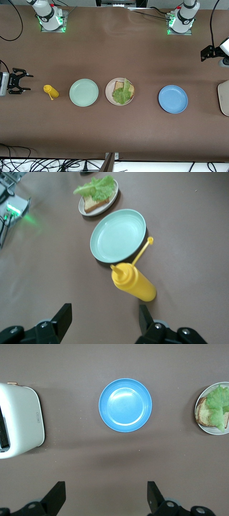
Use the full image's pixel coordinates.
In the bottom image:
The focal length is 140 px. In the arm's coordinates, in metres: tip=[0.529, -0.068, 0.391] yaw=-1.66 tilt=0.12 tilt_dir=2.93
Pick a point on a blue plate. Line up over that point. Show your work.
Blue plate: at (125, 405)
Going straight down, the gripper lands at: (114, 427)
Error right in the image ≈ 0.043 m
Error up in the image ≈ 0.083 m
Image right, in the arm's axes = (cos(yaw), sin(yaw)) = (cos(-1.66), sin(-1.66)) = (-0.089, -0.996)
Image up, in the arm's axes = (-sin(yaw), cos(yaw)) = (0.996, -0.089)
Move = error right · image right + error up · image up = 0.043 · (-0.089, -0.996) + 0.083 · (0.996, -0.089) = (0.079, -0.050) m
Target = tip + move = (0.529, -0.068) + (0.079, -0.050) = (0.608, -0.118) m
Length of the move = √(0.079² + (-0.050)²) = 0.093 m
Lined up already (within 0.02 m)? 0.093 ≥ 0.02, so no
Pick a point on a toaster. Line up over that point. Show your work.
Toaster: at (21, 419)
Going straight down, the gripper lands at: (114, 427)
Error right in the image ≈ -0.278 m
Error up in the image ≈ 0.049 m
Image right, in the arm's axes = (cos(yaw), sin(yaw)) = (cos(-1.66), sin(-1.66)) = (-0.089, -0.996)
Image up, in the arm's axes = (-sin(yaw), cos(yaw)) = (0.996, -0.089)
Move = error right · image right + error up · image up = -0.278 · (-0.089, -0.996) + 0.049 · (0.996, -0.089) = (0.074, 0.273) m
Target = tip + move = (0.529, -0.068) + (0.074, 0.273) = (0.603, 0.205) m
Length of the move = √(0.074² + 0.273²) = 0.283 m
Lined up already (within 0.02 m)? 0.283 ≥ 0.02, so no
